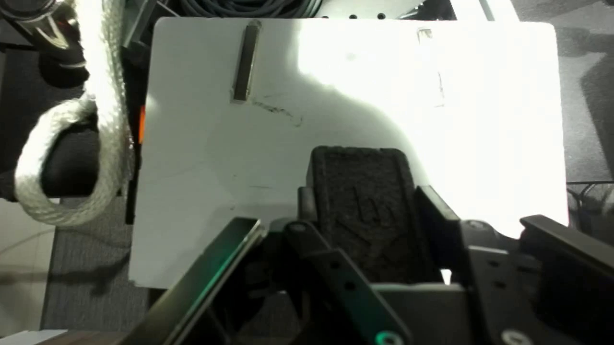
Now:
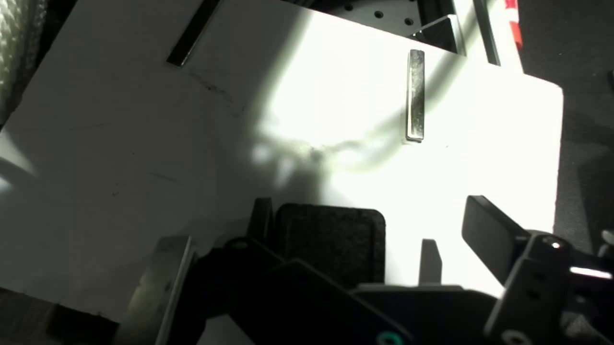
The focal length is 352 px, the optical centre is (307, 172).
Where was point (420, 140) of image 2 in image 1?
[443, 105]
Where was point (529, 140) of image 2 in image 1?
[531, 78]
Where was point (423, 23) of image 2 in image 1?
out of view
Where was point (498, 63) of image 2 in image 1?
[492, 18]
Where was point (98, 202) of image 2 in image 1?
[226, 217]
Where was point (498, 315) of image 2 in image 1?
on the gripper
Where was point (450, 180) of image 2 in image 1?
[474, 130]
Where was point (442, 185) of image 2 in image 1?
[469, 135]
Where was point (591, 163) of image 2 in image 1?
[590, 71]
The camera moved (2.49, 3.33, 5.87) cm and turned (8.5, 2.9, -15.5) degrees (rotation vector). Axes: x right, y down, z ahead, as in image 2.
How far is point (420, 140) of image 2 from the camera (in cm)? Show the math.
In image 1: (443, 105)
Lens distortion: small
Corrected for the turn = (443, 105) rotated by (-8.5, -2.9, 15.5) degrees = (428, 193)
Shift in y = 193 − 140 = 53 px
Pixels from centre = 193 − 172 = 21 px
Depth = (focal length × move down − pixels from centre × move ahead) / shift = (352 × 3.33 − 21 × 5.87) / 53 = (1172.16 − 123.27) / 53 = 1048.89 / 53 = 19.8 cm
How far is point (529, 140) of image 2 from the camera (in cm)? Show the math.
In image 1: (531, 78)
Lens distortion: small
Corrected for the turn = (531, 78) rotated by (-8.5, -2.9, 15.5) degrees = (513, 191)
Shift in y = 191 − 140 = 51 px
Pixels from centre = 191 − 172 = 19 px
Depth = (focal length × move down − pixels from centre × move ahead) / shift = (352 × 3.33 − 19 × 5.87) / 51 = (1172.16 − 111.53) / 51 = 1060.63 / 51 = 20.8 cm
